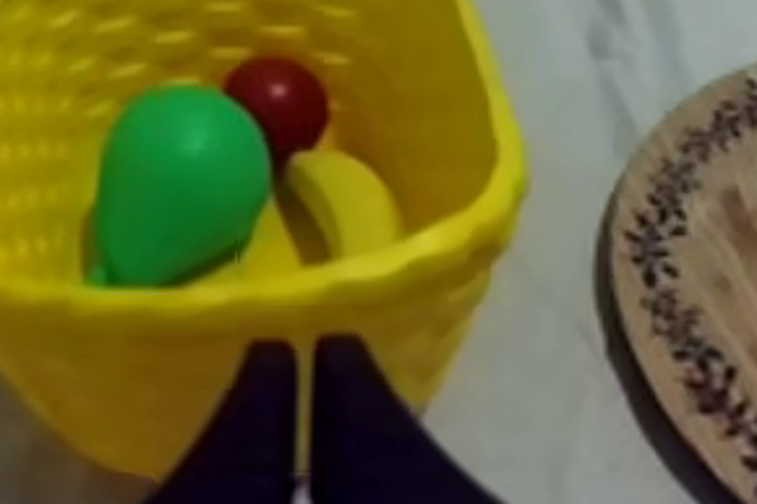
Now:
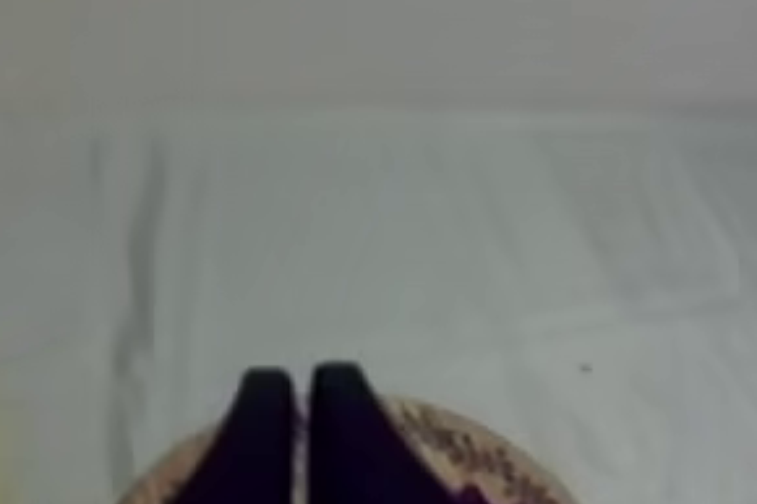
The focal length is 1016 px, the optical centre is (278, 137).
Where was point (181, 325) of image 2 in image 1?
[660, 16]
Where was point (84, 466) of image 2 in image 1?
[577, 137]
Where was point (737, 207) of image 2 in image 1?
out of view
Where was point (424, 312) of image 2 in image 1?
out of view
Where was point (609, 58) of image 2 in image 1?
out of view
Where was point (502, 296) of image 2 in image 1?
out of view
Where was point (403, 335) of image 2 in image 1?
out of view
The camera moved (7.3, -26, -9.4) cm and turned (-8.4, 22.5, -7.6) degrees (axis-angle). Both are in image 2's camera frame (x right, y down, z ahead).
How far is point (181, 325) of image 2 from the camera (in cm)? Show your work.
Same point in image 1: (660, 16)
Lens distortion: too large to triangulate
Estimated depth ~ 66.3 cm
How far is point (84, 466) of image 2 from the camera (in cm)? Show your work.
Same point in image 1: (577, 137)
Lens distortion: too large to triangulate
Estimated depth ~ 57.5 cm
